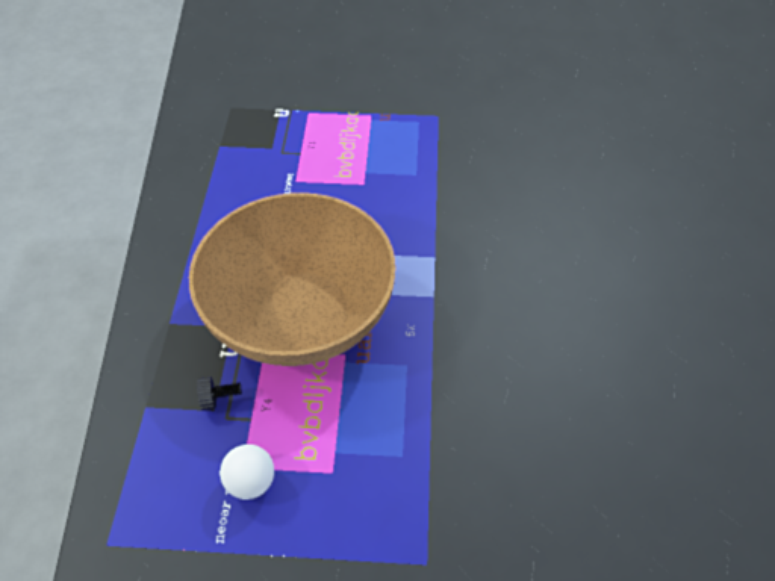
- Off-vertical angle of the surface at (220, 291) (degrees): 37°
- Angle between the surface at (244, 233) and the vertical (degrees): 24°
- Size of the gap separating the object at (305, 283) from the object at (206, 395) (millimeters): 25 mm
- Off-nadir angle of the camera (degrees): 36°
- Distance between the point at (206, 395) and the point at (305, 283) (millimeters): 155 mm
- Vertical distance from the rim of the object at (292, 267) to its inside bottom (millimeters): 68 mm
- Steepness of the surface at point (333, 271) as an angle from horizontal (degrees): 39°
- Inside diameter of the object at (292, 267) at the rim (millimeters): 176 mm
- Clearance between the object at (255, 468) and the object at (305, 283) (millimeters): 69 mm
